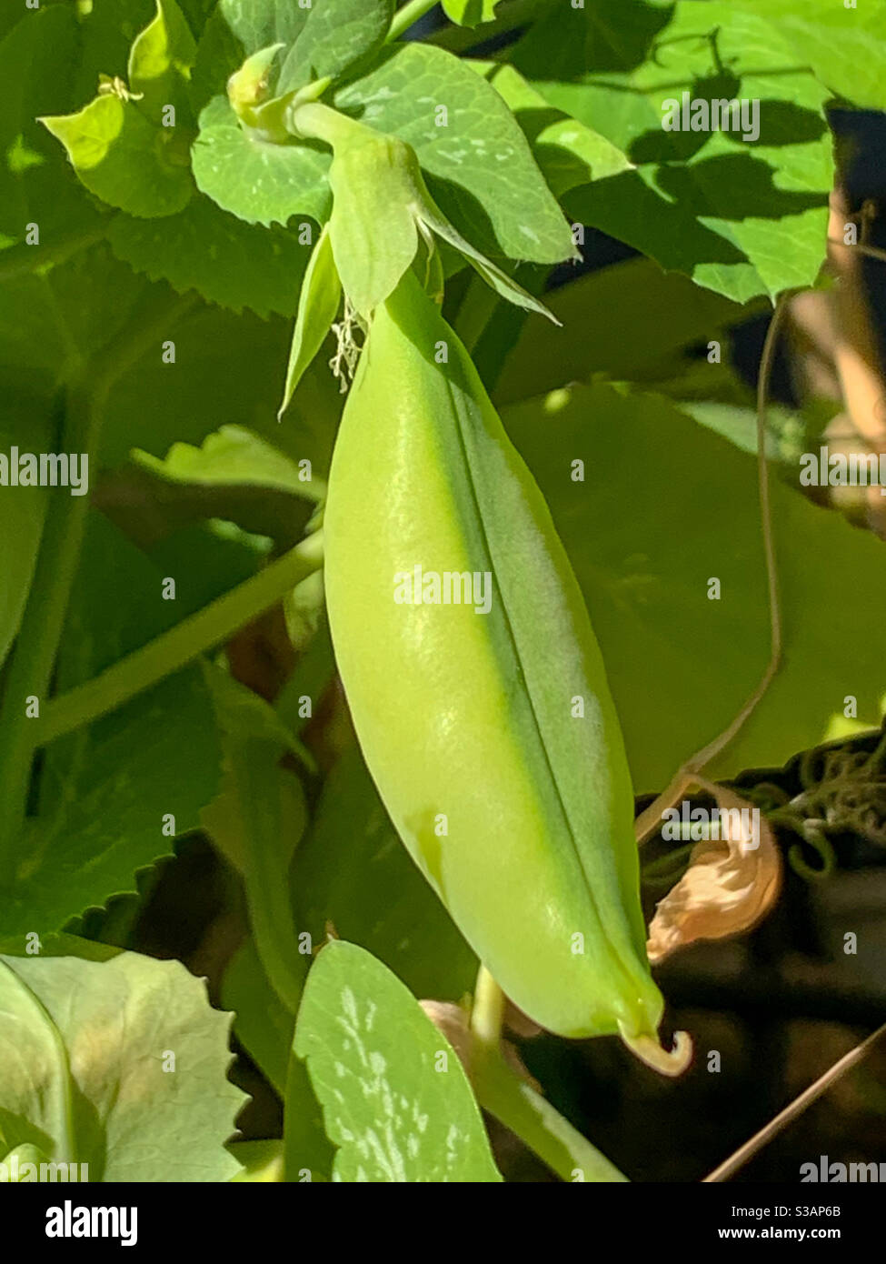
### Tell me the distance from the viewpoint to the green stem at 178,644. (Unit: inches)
8.3 inches

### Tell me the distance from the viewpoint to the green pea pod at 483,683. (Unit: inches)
6.5 inches

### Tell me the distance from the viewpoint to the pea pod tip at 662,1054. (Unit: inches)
6.4 inches

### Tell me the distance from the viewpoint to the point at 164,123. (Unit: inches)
7.3 inches

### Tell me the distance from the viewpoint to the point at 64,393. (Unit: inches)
8.2 inches

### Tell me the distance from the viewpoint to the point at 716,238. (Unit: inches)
7.6 inches

